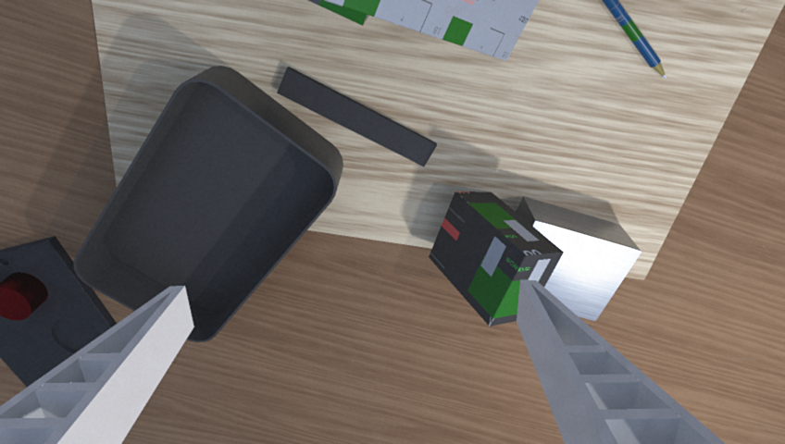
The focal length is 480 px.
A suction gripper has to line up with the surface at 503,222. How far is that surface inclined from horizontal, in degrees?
Roughly 90°.
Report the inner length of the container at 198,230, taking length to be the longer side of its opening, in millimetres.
Roughly 203 millimetres.
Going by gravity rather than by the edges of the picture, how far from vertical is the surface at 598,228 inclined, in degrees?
Roughly 0°.
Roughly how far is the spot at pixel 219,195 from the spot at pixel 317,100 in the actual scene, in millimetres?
Roughly 116 millimetres.
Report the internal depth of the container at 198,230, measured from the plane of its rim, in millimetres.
Roughly 40 millimetres.
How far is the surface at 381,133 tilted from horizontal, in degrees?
Roughly 0°.
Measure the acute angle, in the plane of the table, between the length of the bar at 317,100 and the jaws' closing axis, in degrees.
Roughly 29°.
